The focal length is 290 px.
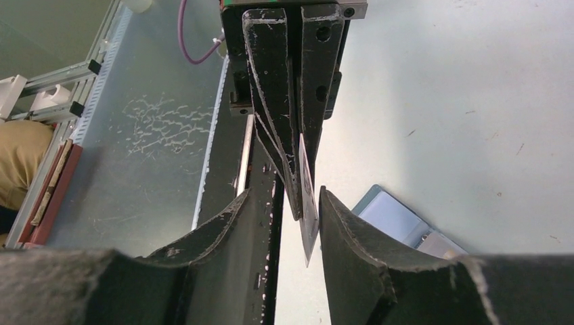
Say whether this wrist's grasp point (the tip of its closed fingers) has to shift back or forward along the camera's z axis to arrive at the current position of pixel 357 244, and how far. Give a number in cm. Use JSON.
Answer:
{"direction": "back", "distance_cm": 6.9}

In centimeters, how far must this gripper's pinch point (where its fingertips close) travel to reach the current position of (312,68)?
6.9

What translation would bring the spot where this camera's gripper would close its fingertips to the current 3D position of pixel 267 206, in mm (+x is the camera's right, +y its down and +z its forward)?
(-29, 43, 250)

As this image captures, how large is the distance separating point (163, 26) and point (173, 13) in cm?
3.9

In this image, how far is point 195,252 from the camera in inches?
2.89

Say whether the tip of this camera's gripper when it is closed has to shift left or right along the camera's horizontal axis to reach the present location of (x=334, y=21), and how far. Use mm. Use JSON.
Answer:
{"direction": "right", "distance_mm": 24}

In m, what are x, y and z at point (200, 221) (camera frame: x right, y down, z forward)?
(-0.131, 0.086, 0.426)

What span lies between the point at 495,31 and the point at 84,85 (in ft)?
2.767

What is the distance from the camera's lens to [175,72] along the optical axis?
0.595m

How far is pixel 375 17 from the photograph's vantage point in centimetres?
46.7

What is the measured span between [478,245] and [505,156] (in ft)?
0.345

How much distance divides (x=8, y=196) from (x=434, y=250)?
939mm

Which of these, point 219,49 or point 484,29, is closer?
point 484,29

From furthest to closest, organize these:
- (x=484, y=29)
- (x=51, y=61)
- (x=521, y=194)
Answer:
(x=51, y=61) → (x=484, y=29) → (x=521, y=194)

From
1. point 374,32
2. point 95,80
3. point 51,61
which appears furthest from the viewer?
point 51,61

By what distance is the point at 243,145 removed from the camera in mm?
455

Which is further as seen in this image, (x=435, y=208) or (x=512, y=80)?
(x=512, y=80)

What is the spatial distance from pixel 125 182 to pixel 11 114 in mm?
529

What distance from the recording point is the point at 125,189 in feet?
1.676

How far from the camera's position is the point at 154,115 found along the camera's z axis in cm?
56.4

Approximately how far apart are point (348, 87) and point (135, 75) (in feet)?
1.613

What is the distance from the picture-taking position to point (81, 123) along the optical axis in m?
0.649

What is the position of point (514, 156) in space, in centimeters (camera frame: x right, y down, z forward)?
(24.6, -0.7, 31.6)

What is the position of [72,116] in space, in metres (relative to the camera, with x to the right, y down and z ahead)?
(-0.496, -0.106, 0.659)

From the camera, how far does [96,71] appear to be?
27.93 inches

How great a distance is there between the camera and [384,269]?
0.049 metres

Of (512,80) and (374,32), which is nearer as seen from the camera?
(512,80)
